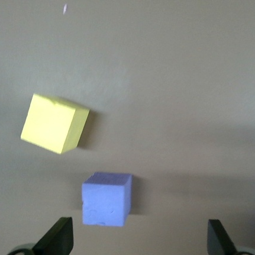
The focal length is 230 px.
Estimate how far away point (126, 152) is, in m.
0.363
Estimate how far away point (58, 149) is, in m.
0.306
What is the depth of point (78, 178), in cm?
37.2
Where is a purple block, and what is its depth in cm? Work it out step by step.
Location: (106, 198)
Edge pixels: (105, 225), (107, 172)
Size in the image = sqrt((107 - 105)^2 + (225 - 172)^2) = 53 px
True size: about 7.9 cm
Depth = focal length * true size / size in the image = 230 * 7.9 / 53 = 34.3 cm
